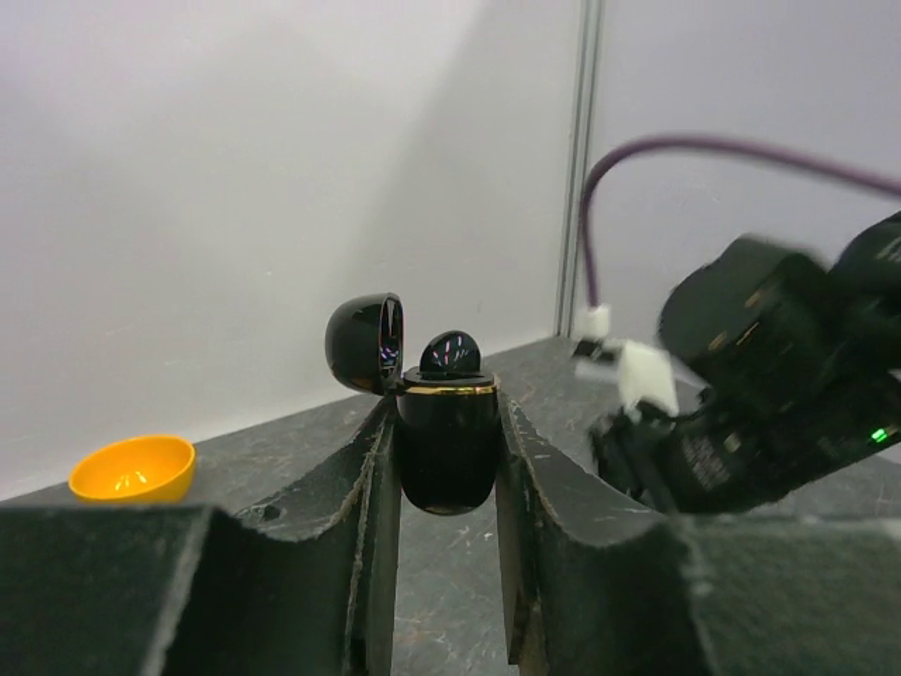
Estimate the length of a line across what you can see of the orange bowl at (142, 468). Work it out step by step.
Actual size ≈ 11.5 cm
Edges: (75, 468), (193, 468)
Size in the image = 193 - 75 = 118 px
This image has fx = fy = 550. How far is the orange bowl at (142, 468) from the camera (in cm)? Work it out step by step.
Distance = focal length * actual size / size in the image = 550 * 11.5 / 118 = 53.6 cm
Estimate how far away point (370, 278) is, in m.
0.829
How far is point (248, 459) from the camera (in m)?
0.663
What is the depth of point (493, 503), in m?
0.596
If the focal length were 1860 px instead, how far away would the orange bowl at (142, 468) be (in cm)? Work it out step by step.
Distance = focal length * actual size / size in the image = 1860 * 11.5 / 118 = 181.3 cm
